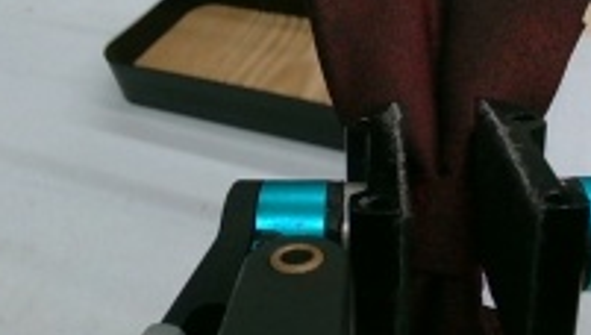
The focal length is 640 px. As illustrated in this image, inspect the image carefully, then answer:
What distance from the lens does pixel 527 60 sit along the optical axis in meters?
0.111

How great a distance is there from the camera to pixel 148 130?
36.0 centimetres

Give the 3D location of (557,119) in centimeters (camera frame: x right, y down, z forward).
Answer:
(13.5, -2.5, 31.5)

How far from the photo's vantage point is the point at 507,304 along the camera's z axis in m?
0.087

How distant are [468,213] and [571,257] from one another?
0.104 ft

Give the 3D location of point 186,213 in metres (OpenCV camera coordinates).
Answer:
(-0.050, 0.021, 0.311)

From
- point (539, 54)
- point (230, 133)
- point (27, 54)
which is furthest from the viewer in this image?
point (27, 54)

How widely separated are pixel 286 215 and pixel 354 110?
0.040 m

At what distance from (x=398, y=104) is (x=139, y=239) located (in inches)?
8.43

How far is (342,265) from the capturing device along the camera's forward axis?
0.067m

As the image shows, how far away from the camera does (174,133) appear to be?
35.4 cm

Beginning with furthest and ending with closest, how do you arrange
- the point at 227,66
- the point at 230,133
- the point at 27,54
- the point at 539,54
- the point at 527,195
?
the point at 27,54 → the point at 227,66 → the point at 230,133 → the point at 539,54 → the point at 527,195

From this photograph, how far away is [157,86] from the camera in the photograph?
1.167 feet

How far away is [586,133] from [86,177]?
254 millimetres

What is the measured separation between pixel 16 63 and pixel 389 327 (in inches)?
15.97

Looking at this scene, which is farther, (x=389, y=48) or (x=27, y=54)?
(x=27, y=54)

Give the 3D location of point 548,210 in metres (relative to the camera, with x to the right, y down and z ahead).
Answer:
(0.030, 0.005, 0.074)

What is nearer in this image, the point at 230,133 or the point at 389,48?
the point at 389,48

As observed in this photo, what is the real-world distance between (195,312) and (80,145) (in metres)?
0.305

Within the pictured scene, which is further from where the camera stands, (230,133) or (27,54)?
(27,54)

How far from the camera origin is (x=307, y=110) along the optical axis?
0.312 metres

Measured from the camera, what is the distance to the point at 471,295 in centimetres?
10.6

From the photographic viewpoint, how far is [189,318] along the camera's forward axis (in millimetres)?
72
